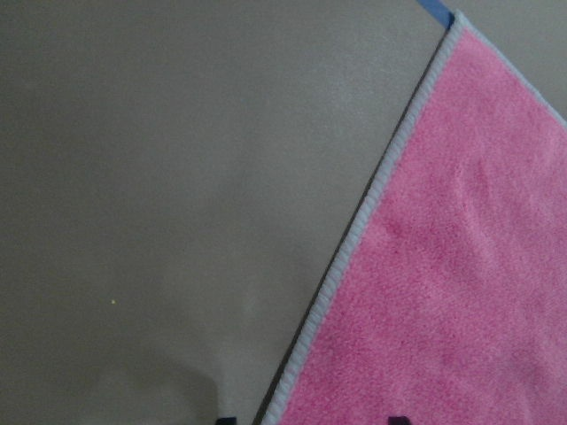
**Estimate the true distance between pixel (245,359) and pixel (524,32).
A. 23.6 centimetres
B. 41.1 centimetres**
A

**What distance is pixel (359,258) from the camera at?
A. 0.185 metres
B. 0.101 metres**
A

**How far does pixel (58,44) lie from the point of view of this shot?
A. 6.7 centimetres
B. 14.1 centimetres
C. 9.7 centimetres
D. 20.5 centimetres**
B

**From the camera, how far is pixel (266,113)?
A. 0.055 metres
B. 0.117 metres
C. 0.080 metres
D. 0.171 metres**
D

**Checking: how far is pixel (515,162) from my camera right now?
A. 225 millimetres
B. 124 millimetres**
A

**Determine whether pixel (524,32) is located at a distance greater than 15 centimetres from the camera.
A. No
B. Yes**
B

